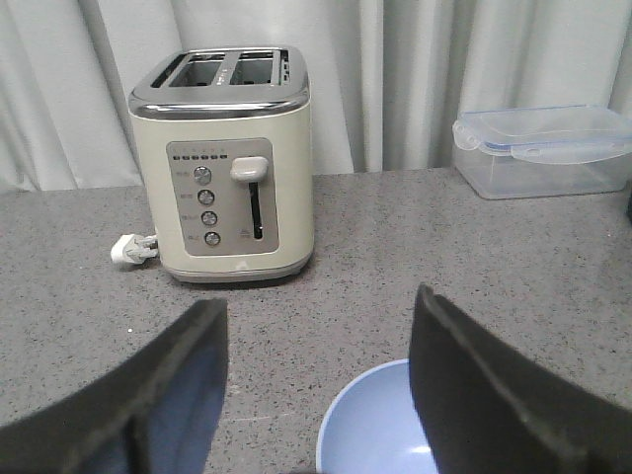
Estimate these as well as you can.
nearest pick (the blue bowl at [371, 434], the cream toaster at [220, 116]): The blue bowl.
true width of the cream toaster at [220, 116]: 142 mm.
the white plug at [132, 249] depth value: 488 mm.
